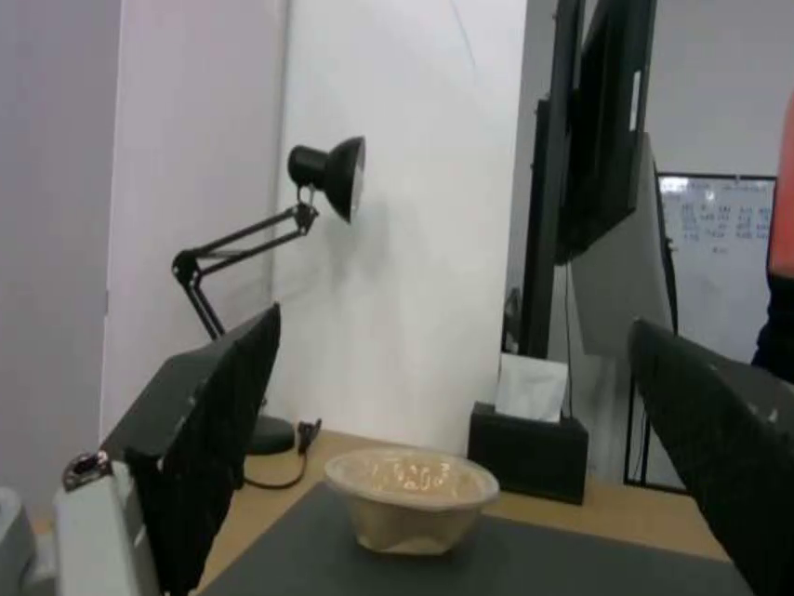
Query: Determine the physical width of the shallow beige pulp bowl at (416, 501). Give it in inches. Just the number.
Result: 6.5
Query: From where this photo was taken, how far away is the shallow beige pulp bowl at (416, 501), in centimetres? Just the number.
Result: 48.7
